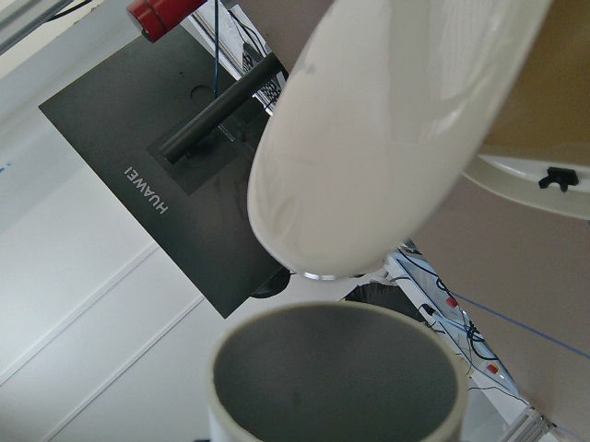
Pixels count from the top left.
the point at x=339, y=215 z distance from camera	11.4 centimeters
distant one of the point at x=231, y=99, the point at x=308, y=398	the point at x=231, y=99
sensor-to-point at x=537, y=215 distance	43.3 centimeters
more distant of the point at x=156, y=370 / the point at x=542, y=206	the point at x=156, y=370
